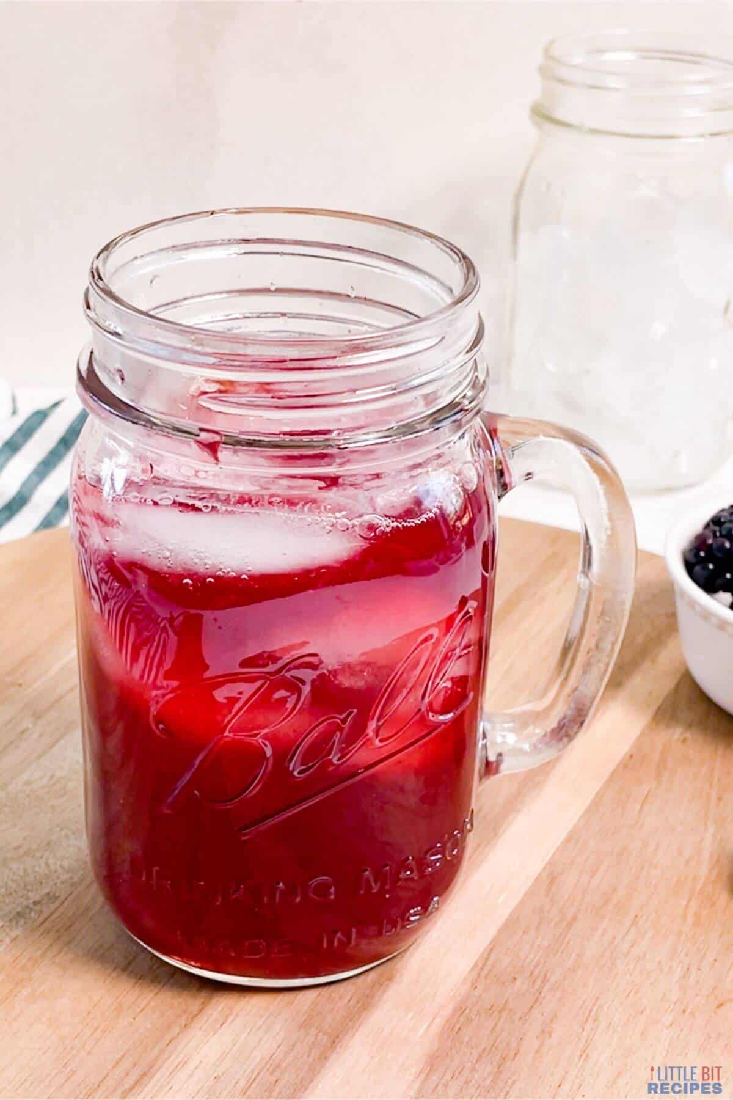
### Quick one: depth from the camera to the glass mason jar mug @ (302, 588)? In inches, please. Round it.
13

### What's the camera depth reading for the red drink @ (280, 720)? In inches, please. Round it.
14

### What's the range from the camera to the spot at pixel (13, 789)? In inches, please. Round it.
17

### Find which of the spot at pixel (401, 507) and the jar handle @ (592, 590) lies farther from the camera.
jar handle @ (592, 590)

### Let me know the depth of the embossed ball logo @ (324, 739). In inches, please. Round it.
14

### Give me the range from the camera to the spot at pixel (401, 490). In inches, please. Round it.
14

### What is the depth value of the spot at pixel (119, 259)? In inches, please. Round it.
15

